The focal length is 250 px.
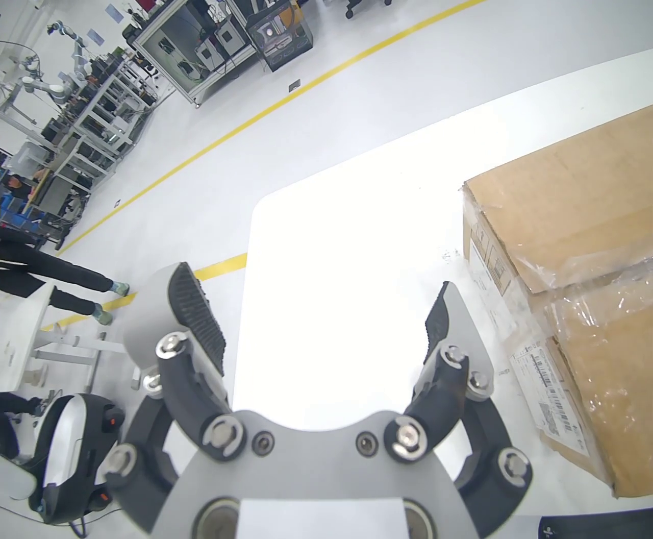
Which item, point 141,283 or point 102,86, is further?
point 102,86

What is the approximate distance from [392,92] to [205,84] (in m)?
2.41

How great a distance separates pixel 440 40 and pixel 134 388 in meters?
2.91

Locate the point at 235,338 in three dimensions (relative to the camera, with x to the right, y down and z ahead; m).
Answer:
(-0.442, 0.358, 1.297)

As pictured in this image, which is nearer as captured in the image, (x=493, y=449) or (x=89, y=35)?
(x=493, y=449)

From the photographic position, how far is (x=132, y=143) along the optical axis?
362.9 cm

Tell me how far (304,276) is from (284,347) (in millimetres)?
135

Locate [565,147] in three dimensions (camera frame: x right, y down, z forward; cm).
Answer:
(20.8, -10.5, 18.7)

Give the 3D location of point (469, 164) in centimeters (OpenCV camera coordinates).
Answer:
(25.2, -17.8, 39.6)

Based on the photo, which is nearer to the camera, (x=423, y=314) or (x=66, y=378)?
(x=423, y=314)

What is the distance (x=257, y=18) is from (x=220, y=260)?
2146 millimetres

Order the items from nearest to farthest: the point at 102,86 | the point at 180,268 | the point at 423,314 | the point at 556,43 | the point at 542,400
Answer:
the point at 180,268 < the point at 542,400 < the point at 423,314 < the point at 556,43 < the point at 102,86

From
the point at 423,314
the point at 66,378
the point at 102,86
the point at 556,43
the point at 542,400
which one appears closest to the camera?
the point at 542,400

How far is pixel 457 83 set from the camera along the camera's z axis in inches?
48.12

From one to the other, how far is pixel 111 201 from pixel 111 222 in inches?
23.22

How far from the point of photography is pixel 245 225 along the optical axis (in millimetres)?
1609

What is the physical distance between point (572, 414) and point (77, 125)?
536.9 centimetres

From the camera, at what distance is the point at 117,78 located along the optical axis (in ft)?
11.61

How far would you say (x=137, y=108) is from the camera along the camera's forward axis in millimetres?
3845

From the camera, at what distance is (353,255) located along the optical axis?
438 mm

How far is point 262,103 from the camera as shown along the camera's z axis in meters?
2.13

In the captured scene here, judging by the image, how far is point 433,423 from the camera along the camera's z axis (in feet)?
0.21

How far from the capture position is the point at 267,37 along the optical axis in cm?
204.6
